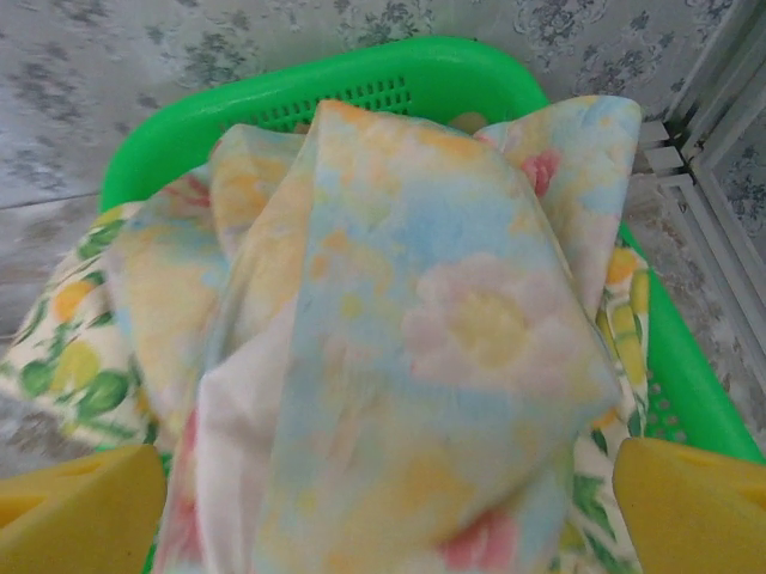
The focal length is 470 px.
Which sideways direction, right or left, would not bring the gripper nearer to the white-yellow floral skirt located at 72,347 as the camera sees it? Format: JSON
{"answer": "right"}

Which side of the white-yellow floral skirt located at 72,347, right or left from the camera's view, can a gripper come in from sideways with no risk of bumping the pale pastel-patterned skirt located at 455,324? Format: JSON
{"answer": "left"}

